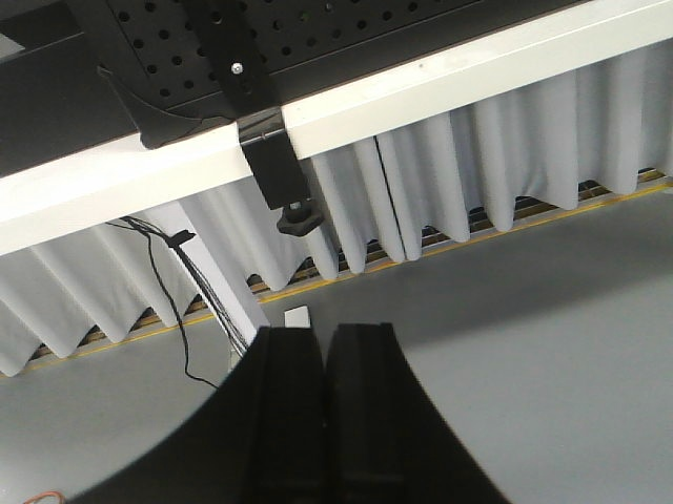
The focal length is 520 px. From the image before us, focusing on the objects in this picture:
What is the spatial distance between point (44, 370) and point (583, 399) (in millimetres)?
1394

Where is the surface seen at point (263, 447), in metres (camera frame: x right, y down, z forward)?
(-0.009, 0.032, 0.077)

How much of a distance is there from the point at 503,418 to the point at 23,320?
47.31 inches

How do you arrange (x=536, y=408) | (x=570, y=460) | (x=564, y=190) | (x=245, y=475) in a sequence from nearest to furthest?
(x=245, y=475)
(x=570, y=460)
(x=536, y=408)
(x=564, y=190)

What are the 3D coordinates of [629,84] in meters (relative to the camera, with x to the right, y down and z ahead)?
(0.670, -0.321, 1.145)

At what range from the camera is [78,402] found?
136.8 centimetres

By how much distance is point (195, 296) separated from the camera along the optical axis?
4.842 ft

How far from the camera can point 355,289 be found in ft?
4.545

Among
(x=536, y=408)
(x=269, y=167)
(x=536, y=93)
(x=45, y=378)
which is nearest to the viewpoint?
(x=269, y=167)

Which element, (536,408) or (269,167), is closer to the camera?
(269,167)

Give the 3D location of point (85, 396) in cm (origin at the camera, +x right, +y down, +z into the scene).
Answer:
(-62.9, 43.9, 137.8)

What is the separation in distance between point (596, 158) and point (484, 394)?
0.678 meters

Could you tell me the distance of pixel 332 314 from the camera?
1344mm

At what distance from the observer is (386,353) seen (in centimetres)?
10.2

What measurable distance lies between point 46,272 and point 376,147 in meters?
0.932

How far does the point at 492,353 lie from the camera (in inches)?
44.63

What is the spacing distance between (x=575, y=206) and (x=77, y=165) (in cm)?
124.5

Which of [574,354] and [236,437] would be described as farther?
[574,354]

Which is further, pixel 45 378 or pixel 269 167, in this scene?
pixel 45 378

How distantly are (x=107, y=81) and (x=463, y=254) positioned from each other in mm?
1164

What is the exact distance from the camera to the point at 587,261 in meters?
1.241

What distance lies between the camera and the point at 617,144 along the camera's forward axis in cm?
124.3

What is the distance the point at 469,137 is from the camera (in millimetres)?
1232
